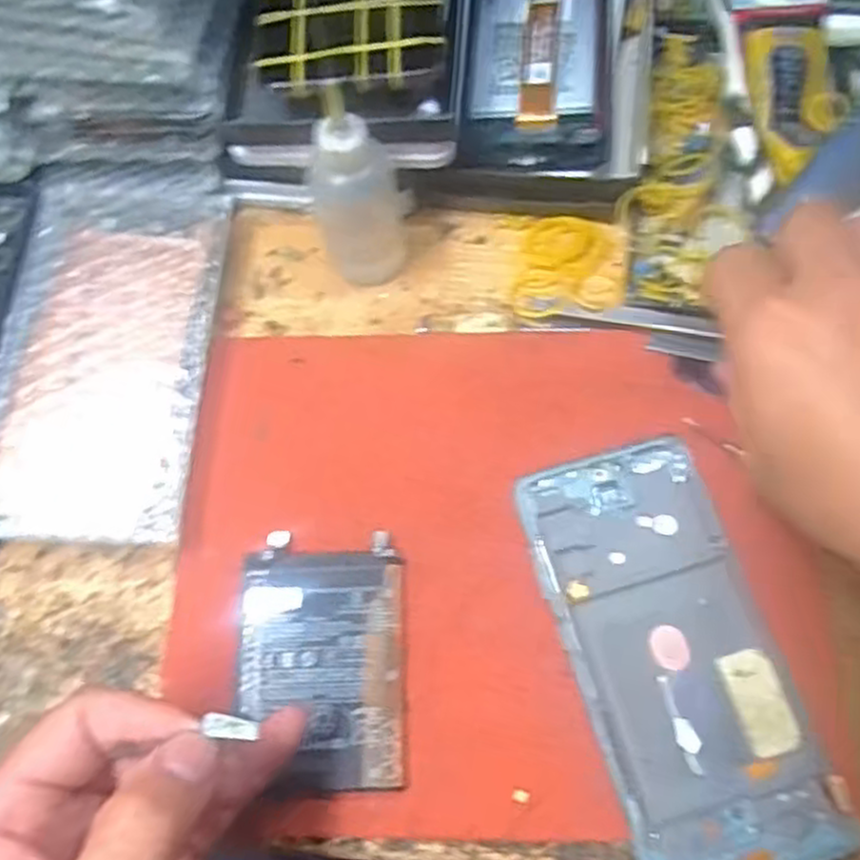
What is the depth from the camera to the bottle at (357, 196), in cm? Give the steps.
Opposite edges: (326, 84), (380, 284)
True size across the view ≈ 8.9 cm
Size in pixels = √((380 − 326)² + (284 − 84)²) = 207 px
Focal length ≈ 760 px
Depth = focal length × true size ÷ size in pixels = 760 × 8.9 ÷ 207 = 32.7 cm
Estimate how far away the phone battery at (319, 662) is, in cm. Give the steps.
Opposite edges: (287, 531), (287, 792)
True size across the view ≈ 9.9 cm
Size in pixels = 792 − 531 = 261 px
Depth = focal length × true size ÷ size in pixels = 760 × 9.9 ÷ 261 = 28.8 cm
